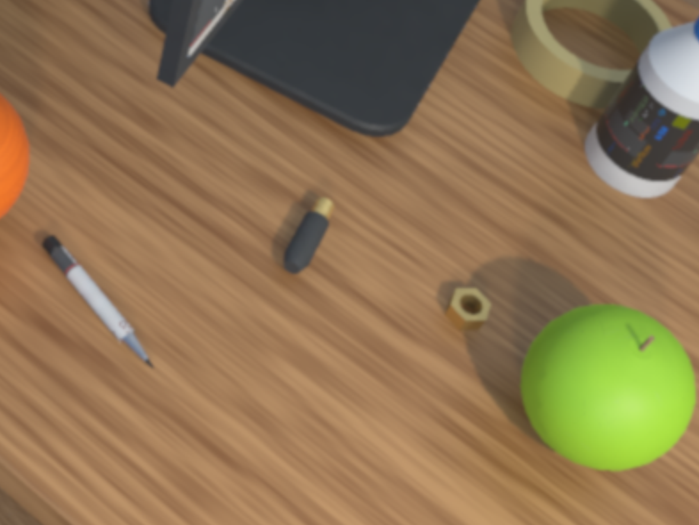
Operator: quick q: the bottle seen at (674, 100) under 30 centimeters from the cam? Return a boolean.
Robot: false
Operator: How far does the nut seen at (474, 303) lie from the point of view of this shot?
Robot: The camera is 64.5 centimeters from the nut seen at (474, 303).
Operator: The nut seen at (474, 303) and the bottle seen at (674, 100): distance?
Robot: Roughly 15.2 centimeters.
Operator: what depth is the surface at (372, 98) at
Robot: About 70.1 centimeters.
